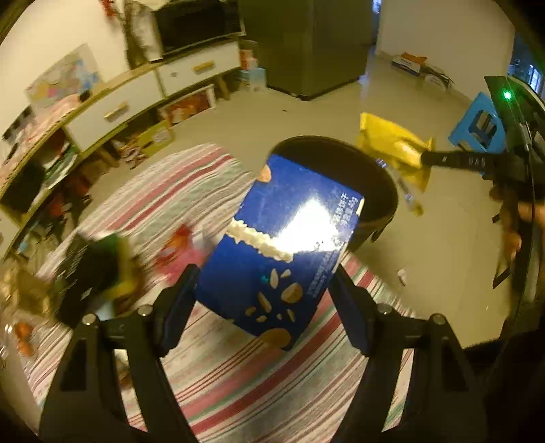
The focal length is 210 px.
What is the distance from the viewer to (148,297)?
9.11 inches

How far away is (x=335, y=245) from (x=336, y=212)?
0.053 ft

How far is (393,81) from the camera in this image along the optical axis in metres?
1.401

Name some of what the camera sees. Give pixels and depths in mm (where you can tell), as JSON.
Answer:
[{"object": "blue snack box", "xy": [283, 245], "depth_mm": 98}, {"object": "dark round bin", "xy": [385, 191], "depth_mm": 369}, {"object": "blue stool", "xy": [477, 126]}]

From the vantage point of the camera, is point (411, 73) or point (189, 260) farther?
point (411, 73)

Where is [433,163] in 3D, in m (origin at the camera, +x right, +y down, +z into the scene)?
(0.201, -0.060, 0.180)

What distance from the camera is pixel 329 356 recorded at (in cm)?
18.5

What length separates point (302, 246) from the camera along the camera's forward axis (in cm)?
9.7

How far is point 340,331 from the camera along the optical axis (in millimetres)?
201

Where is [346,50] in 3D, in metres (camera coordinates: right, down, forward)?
(0.529, -1.035, 0.943)

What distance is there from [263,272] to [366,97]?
1.490m

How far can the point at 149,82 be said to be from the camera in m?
0.691

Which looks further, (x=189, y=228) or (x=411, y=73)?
(x=411, y=73)

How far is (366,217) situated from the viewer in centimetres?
43.9

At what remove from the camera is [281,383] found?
173 mm

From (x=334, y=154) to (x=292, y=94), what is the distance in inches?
34.63

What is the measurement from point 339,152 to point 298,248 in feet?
1.321

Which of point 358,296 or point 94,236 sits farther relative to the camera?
point 94,236
